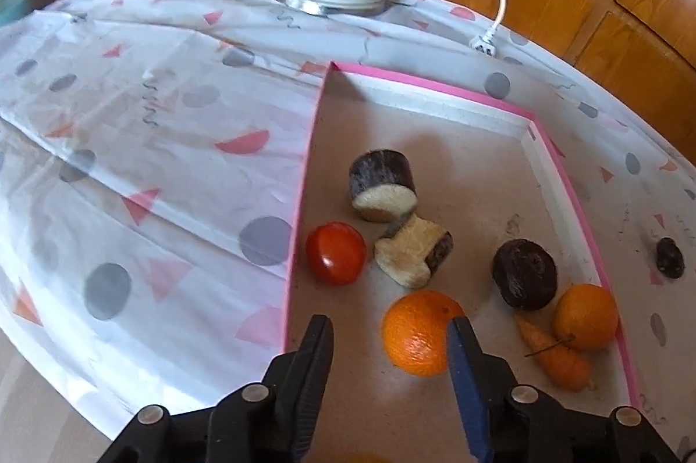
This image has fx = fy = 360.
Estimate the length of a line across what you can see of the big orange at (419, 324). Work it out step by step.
True size ≈ 3.7 cm
Endpoints: (404, 371), (432, 290)
Apparent size = √((432 - 404)² + (371 - 290)²) = 86 px
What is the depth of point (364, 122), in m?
0.25
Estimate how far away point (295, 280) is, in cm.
15.4
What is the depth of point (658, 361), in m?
0.21
